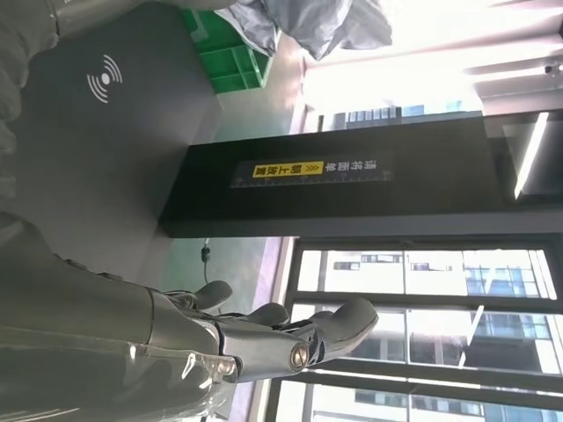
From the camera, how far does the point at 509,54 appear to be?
3522 millimetres

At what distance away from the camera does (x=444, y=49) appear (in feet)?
11.991

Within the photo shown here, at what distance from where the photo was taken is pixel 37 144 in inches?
12.92

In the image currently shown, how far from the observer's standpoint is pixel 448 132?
1.482 feet

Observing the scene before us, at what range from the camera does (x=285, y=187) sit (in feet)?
1.559

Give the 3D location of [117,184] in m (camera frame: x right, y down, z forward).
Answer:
(-0.186, -0.030, 0.426)

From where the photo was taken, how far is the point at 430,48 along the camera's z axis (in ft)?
12.147

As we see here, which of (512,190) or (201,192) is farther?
(201,192)

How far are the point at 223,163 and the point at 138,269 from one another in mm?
183

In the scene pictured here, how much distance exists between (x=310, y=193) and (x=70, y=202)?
25.7cm

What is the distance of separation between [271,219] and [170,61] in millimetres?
287

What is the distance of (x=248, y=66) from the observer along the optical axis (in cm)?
63.6

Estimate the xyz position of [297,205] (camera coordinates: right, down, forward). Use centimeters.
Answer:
(1.9, -0.7, 45.5)

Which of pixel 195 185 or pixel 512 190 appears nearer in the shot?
pixel 512 190

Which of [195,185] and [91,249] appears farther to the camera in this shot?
[195,185]

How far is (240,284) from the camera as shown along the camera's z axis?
794mm

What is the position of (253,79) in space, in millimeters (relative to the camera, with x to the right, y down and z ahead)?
(-48, -227, 656)

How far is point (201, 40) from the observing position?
61.8 centimetres

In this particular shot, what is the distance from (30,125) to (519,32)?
422.6 cm

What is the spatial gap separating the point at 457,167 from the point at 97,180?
390mm

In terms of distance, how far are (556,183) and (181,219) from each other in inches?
16.61
